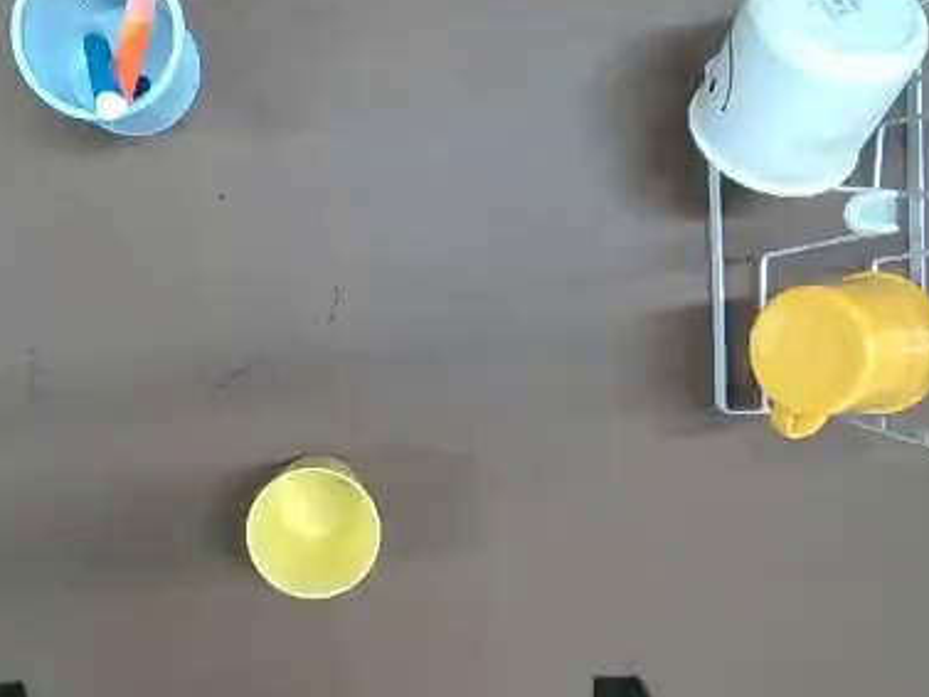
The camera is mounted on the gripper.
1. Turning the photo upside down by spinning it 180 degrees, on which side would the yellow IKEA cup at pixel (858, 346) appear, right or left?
Left
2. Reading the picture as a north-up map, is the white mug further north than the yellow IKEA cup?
Yes
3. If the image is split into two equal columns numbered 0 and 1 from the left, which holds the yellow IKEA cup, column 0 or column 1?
Column 1
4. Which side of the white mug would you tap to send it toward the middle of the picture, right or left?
Right
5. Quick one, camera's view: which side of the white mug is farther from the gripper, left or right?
Right
